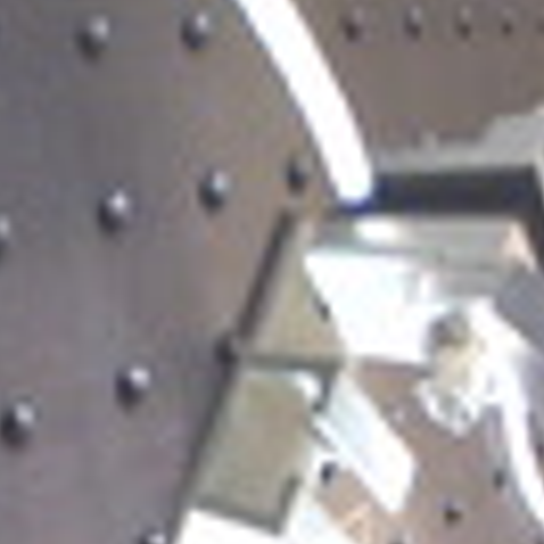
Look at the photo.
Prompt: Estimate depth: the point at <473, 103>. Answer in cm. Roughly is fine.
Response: About 24 cm from the camera.

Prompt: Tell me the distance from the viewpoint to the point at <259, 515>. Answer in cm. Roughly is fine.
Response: Estimated at 15 cm.

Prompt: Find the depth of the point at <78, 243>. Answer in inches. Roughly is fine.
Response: Its depth is about 6 in.

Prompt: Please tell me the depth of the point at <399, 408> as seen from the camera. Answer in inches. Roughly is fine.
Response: About 8 in from the camera.

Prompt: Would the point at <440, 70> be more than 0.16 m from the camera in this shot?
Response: Yes

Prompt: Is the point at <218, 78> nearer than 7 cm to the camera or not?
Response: No

